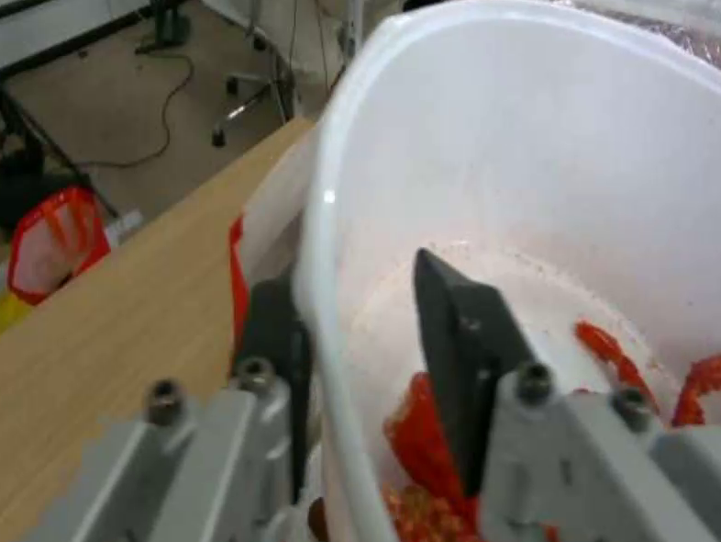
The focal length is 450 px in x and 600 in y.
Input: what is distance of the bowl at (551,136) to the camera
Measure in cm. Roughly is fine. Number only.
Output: 20
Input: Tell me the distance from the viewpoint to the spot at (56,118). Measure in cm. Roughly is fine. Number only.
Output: 208
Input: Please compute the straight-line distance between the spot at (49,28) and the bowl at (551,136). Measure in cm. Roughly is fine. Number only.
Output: 289
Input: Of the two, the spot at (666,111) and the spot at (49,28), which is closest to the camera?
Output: spot at (666,111)
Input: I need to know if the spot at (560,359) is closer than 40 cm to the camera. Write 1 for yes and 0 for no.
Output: 1
